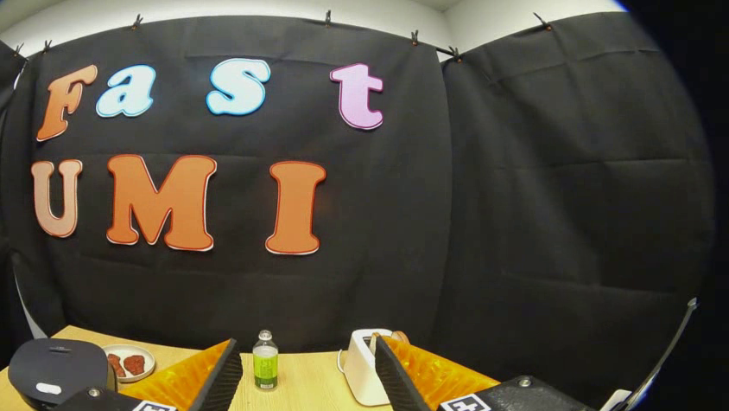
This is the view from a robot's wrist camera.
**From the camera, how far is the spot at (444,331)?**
0.876 m

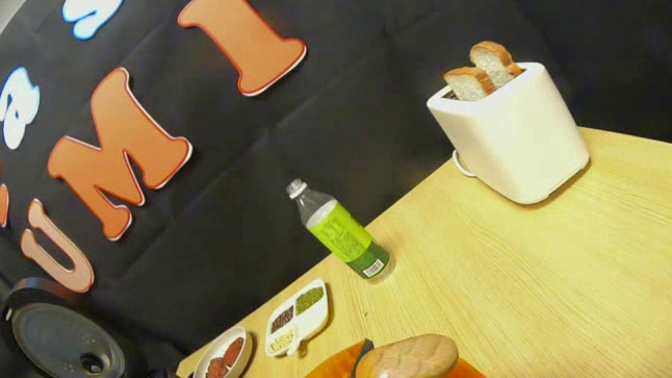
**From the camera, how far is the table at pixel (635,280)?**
0.179 m

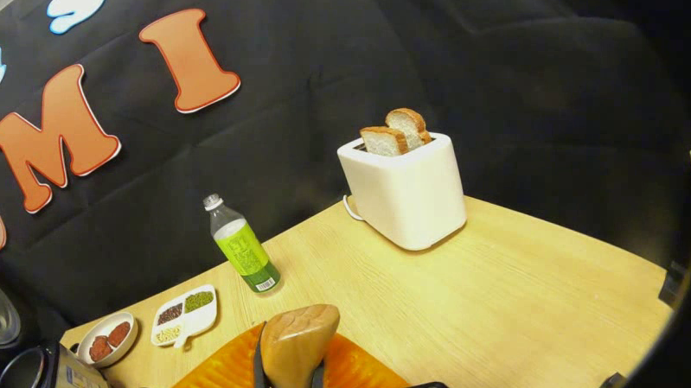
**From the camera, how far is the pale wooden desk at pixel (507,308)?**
0.244 m

